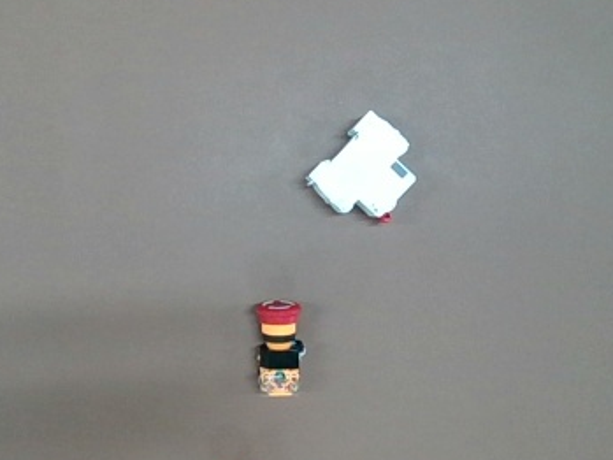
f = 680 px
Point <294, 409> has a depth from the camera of sixty centimetres.
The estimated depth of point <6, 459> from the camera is fifty-seven centimetres.
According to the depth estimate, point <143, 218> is fifty-eight centimetres from the camera.
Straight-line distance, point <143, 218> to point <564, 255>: thirty-six centimetres.
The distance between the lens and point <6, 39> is fifty-six centimetres.
